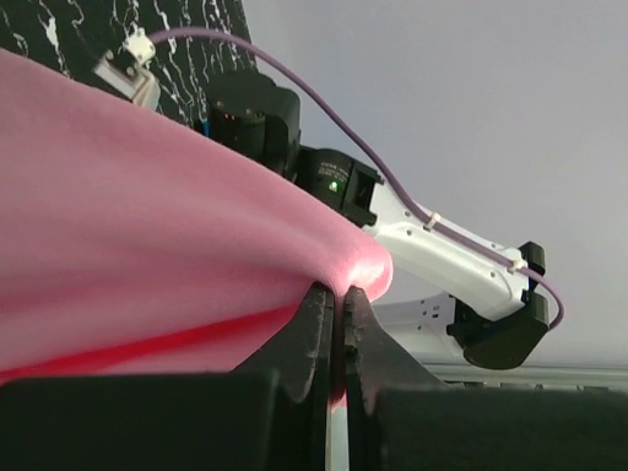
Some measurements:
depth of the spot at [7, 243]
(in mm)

169

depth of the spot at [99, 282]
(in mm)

169

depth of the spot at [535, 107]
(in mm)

741

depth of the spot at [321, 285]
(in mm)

132

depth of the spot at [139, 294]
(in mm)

165

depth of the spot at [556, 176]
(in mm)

769

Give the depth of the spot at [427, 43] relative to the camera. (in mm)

766

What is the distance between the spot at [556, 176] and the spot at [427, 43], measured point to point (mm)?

308

